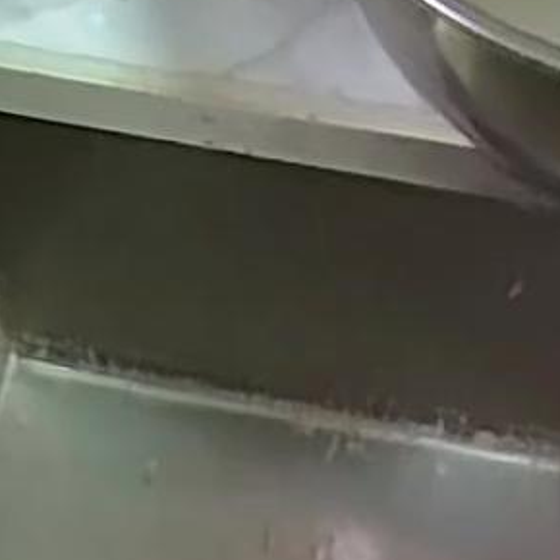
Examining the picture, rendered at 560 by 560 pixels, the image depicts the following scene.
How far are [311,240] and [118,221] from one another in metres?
0.089

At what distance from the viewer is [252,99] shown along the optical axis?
56.5 centimetres

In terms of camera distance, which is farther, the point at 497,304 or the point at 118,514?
the point at 118,514

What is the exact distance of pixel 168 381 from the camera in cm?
69.5

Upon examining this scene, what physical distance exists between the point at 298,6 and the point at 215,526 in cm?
25.3

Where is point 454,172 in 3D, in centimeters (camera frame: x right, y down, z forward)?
(7.0, -4.3, 54.3)

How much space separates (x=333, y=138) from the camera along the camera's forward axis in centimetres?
55.8

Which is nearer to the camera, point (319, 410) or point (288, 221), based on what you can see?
point (288, 221)

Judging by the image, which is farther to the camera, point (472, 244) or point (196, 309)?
point (196, 309)

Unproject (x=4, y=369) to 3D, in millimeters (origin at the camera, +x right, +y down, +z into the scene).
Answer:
(-145, 47, 720)

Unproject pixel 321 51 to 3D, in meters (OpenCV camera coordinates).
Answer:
(0.018, -0.098, 0.573)

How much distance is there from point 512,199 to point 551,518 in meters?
0.196

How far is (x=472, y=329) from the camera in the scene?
622mm

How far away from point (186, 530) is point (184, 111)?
214 millimetres

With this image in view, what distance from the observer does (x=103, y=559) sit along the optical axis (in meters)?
0.658

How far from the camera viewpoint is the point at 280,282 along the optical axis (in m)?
0.626

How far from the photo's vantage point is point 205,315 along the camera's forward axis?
2.152ft

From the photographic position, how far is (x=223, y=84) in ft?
1.883

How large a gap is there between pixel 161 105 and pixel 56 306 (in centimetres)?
14.6

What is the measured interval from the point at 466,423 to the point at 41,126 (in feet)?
0.866

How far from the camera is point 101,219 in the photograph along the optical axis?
2.013 feet
